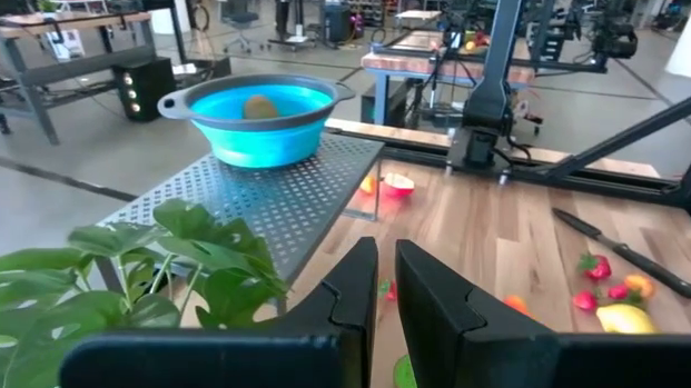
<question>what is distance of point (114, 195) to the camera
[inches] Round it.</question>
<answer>roughly 86 inches</answer>
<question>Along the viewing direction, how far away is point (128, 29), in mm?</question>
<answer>roughly 3370 millimeters</answer>
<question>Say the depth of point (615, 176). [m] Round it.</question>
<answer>roughly 0.69 meters</answer>
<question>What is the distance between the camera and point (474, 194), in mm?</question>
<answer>roughly 674 millimeters</answer>
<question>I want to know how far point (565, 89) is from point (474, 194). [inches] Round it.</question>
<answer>roughly 160 inches</answer>
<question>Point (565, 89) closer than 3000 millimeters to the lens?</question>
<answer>no</answer>
